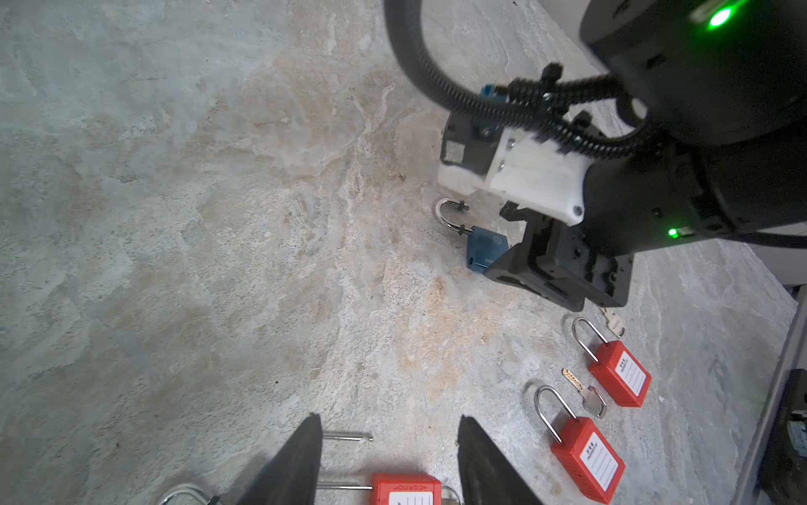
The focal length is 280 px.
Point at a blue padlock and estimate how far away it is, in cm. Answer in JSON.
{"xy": [489, 246], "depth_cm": 28.3}
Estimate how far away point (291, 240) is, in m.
0.243
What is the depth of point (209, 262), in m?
0.218
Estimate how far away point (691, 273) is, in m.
0.396
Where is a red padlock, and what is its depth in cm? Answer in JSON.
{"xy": [618, 369], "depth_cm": 27.2}
